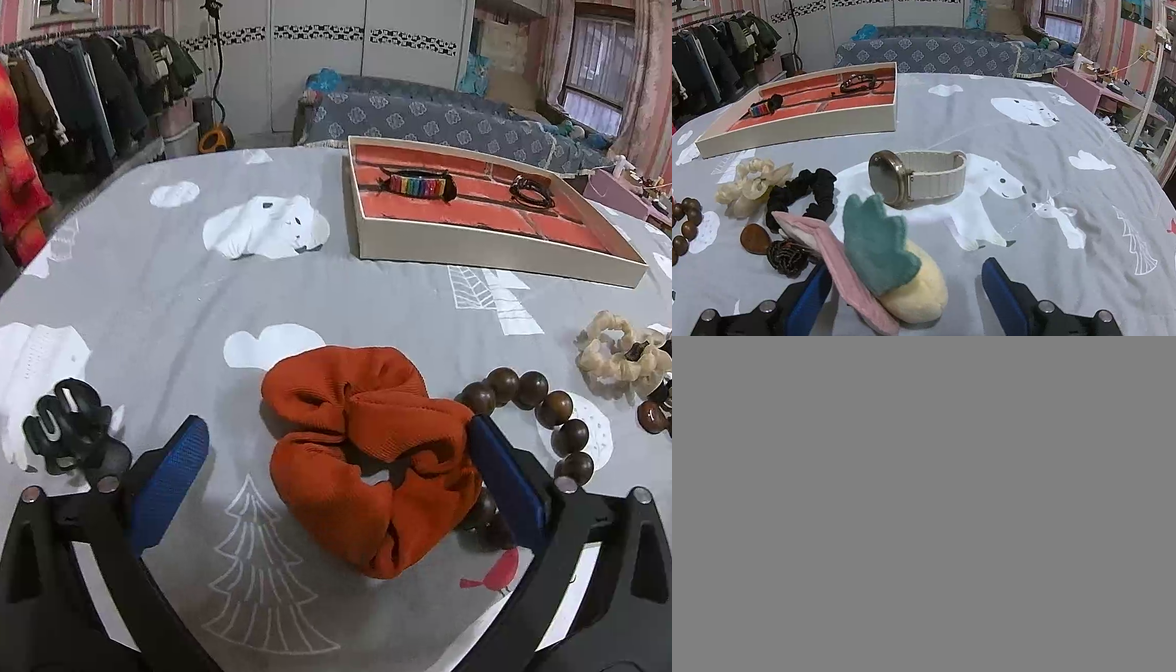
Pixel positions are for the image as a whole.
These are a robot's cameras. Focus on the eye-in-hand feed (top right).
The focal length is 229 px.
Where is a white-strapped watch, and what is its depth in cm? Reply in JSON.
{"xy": [916, 177], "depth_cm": 16.2}
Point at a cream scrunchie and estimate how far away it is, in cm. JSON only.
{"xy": [753, 185], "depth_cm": 15.6}
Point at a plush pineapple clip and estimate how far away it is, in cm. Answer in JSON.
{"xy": [902, 274], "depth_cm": 7.6}
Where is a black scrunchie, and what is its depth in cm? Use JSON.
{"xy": [805, 192], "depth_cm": 19.4}
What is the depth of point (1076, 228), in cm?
14.8
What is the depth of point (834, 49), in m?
2.801
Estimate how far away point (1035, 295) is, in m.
0.117
